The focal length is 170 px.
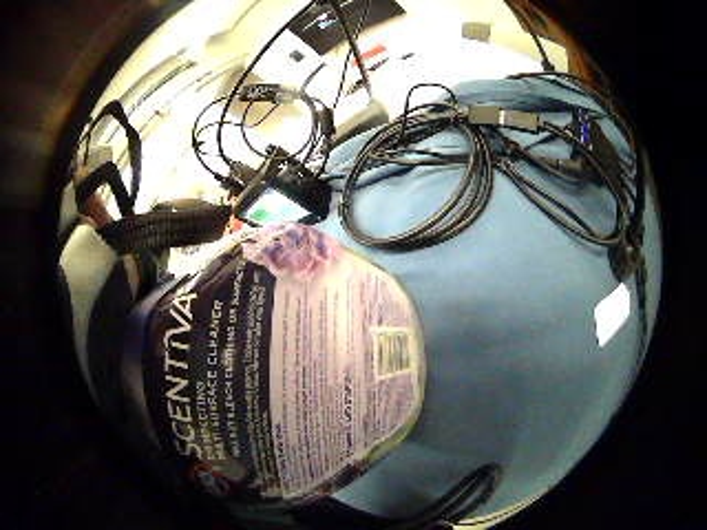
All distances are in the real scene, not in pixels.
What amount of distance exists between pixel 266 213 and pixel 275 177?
63 millimetres

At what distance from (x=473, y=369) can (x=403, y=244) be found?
0.10m

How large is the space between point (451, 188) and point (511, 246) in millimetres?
65

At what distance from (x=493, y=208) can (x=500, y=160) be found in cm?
4.5

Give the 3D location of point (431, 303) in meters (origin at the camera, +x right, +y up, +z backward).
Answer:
(0.049, -0.033, -0.107)

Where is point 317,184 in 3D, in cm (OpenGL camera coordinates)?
(-5.8, 9.7, -22.2)

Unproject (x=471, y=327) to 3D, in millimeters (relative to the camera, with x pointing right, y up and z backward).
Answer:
(67, -44, -85)

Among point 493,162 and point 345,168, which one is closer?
point 493,162

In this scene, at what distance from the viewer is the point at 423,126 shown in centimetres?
15.7

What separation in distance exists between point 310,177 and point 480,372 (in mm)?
261

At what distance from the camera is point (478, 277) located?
9.4cm

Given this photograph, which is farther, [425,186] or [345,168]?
[345,168]

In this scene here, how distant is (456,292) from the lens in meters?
0.10

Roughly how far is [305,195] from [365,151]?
9.3 cm

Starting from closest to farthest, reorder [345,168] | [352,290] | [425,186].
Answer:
[352,290] < [425,186] < [345,168]

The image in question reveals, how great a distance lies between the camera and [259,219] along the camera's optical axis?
23.4 cm

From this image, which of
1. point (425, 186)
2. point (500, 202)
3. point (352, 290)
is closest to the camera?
point (352, 290)

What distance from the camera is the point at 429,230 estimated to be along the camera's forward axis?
0.12 meters

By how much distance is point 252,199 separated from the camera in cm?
19.3

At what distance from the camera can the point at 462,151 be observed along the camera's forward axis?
0.404 ft

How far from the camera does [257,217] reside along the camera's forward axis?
9.06 inches

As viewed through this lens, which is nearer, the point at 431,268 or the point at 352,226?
the point at 431,268

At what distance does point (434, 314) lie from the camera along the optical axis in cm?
10.3
